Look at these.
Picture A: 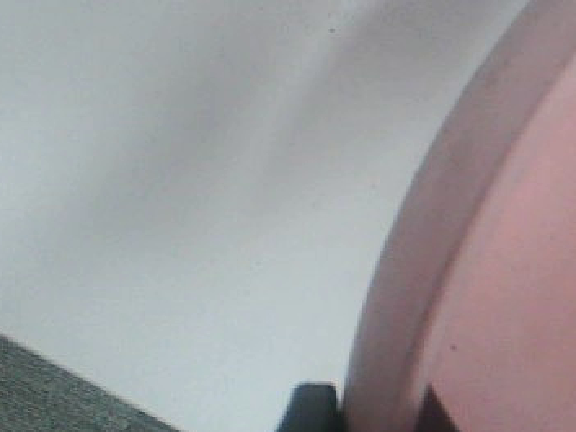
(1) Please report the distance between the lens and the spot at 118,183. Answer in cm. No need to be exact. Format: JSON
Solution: {"value_cm": 23}
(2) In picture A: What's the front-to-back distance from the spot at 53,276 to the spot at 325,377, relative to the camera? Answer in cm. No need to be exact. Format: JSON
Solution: {"value_cm": 4}
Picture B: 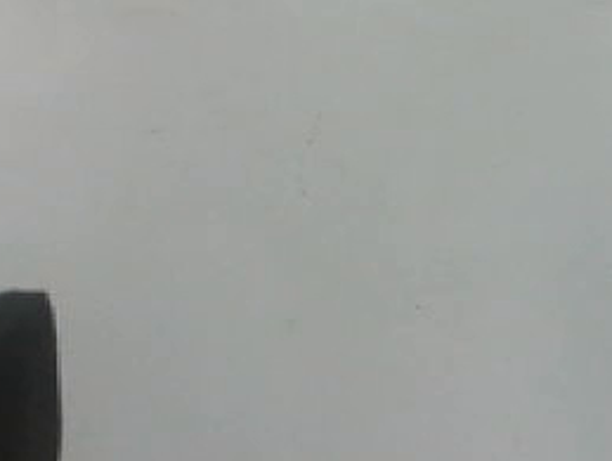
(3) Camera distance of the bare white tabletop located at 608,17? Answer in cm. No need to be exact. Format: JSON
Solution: {"value_cm": 45}
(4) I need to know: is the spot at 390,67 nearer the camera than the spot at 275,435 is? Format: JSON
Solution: {"value": false}
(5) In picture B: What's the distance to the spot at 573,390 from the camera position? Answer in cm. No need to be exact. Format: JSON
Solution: {"value_cm": 37}
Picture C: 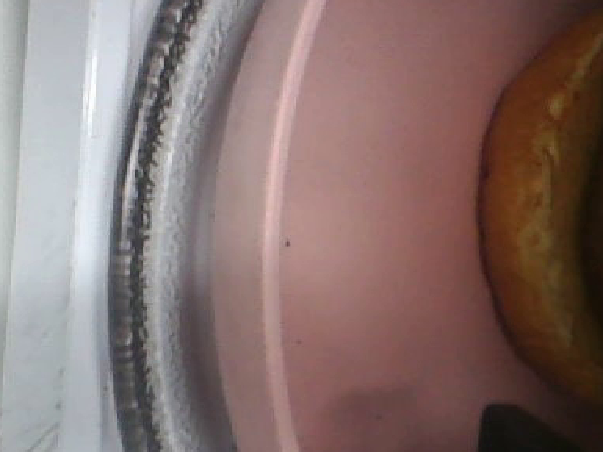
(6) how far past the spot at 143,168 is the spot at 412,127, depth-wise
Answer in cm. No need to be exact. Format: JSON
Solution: {"value_cm": 5}
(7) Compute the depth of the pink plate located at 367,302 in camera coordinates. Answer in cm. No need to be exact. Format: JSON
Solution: {"value_cm": 18}
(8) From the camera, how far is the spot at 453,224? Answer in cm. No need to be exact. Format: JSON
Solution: {"value_cm": 20}
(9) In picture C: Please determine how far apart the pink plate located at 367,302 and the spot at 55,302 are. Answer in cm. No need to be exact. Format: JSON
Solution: {"value_cm": 7}
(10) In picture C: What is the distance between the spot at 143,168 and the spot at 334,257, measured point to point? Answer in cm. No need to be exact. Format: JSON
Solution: {"value_cm": 5}
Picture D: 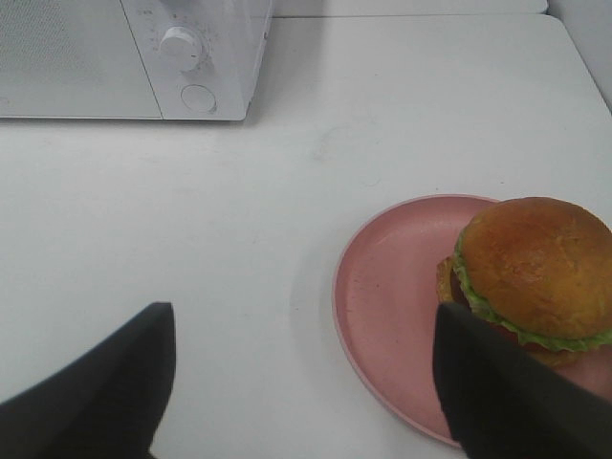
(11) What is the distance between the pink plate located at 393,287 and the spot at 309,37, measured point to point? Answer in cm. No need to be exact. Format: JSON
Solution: {"value_cm": 41}
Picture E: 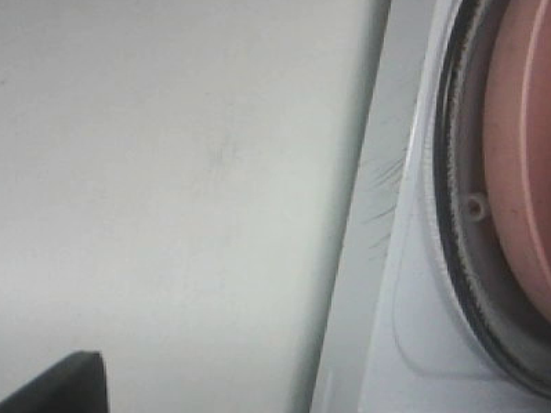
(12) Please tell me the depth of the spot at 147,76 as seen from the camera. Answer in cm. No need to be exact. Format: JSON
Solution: {"value_cm": 25}
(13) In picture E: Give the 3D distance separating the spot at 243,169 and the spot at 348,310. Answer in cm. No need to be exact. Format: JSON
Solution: {"value_cm": 7}
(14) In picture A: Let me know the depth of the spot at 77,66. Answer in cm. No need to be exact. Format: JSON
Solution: {"value_cm": 22}
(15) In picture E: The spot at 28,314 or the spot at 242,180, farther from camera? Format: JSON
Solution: {"value": "spot at 242,180"}
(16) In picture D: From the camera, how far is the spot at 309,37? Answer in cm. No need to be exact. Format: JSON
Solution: {"value_cm": 66}
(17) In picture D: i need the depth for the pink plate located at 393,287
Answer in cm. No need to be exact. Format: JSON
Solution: {"value_cm": 39}
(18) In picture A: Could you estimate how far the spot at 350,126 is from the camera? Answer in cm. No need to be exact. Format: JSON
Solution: {"value_cm": 25}
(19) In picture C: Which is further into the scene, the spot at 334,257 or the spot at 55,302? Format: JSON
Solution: {"value": "spot at 334,257"}
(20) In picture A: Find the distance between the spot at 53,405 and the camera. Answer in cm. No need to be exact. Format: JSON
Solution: {"value_cm": 114}
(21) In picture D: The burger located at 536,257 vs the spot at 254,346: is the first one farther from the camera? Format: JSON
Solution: {"value": false}
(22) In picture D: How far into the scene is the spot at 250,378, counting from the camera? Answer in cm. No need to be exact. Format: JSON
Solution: {"value_cm": 35}
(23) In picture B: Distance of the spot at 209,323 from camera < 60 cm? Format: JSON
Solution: {"value": true}
